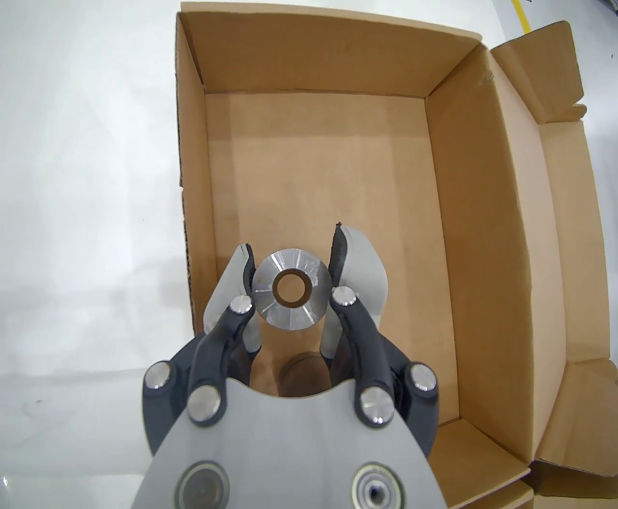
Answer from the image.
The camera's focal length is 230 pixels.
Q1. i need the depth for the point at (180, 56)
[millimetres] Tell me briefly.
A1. About 124 millimetres.

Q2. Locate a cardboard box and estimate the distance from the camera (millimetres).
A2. (314, 159), 193 millimetres

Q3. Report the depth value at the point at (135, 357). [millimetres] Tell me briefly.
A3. I'd say 165 millimetres.

